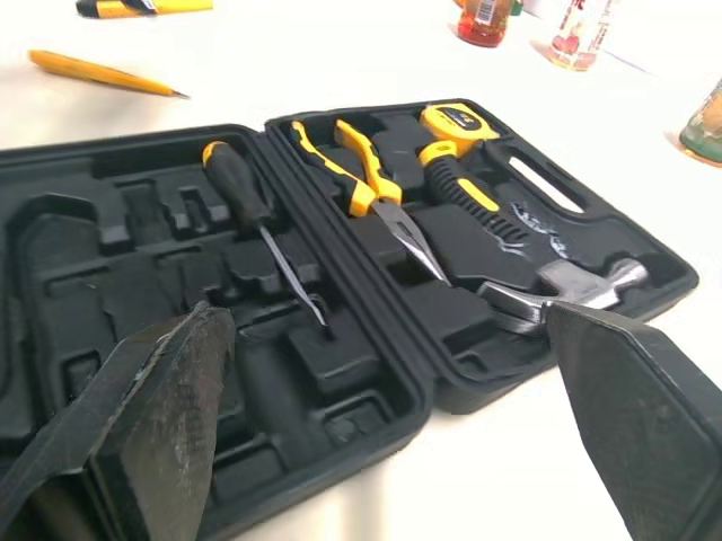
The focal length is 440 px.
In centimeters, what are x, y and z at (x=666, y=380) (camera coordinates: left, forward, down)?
(-4.3, 6.2, 1.5)

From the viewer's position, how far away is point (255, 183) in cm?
26.3

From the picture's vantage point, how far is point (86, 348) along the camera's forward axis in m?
0.189

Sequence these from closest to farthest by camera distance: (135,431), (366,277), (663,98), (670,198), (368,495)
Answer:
1. (135,431)
2. (368,495)
3. (366,277)
4. (670,198)
5. (663,98)

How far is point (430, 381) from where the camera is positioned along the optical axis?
18.3 centimetres

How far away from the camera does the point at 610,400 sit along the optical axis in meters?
0.075

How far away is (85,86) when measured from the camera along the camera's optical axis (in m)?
0.360

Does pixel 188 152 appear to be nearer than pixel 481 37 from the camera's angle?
Yes

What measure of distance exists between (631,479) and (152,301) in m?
0.187

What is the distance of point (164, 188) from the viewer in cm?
25.3

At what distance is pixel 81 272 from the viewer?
0.708 ft

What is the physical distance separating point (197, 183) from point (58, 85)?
202 millimetres

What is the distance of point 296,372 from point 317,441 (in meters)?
0.032

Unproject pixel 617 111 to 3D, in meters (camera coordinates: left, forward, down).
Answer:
(-0.287, 0.496, -0.182)

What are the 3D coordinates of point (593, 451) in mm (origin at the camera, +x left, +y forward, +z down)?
(-43, 81, 33)

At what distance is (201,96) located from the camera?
1.229 ft

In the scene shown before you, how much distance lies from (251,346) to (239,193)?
0.322 ft

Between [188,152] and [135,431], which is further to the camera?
[188,152]

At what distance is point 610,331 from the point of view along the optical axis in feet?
0.244

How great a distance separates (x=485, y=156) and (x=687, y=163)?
0.256 metres

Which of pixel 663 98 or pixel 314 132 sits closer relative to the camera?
pixel 314 132

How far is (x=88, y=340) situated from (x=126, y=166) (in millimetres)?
126

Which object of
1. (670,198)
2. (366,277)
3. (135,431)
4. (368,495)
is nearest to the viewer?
(135,431)
